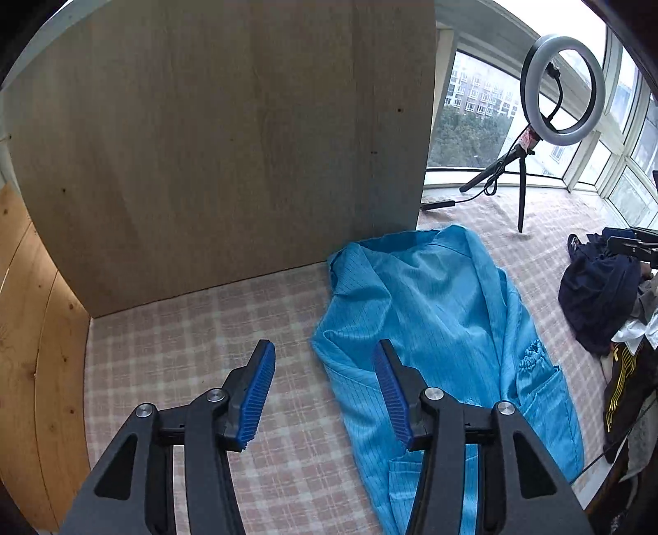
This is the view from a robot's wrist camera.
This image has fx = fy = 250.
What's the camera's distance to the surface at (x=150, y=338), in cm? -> About 27.0 centimetres.
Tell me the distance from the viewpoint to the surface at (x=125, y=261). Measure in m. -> Its depth is about 0.249 metres.
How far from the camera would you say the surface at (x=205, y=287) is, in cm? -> 31.6 centimetres, roughly.
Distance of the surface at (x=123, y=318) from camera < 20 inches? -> Yes.
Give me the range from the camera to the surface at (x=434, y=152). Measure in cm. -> Roughly 45.0 centimetres.
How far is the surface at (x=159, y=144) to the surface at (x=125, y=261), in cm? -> About 16.0 centimetres apart.
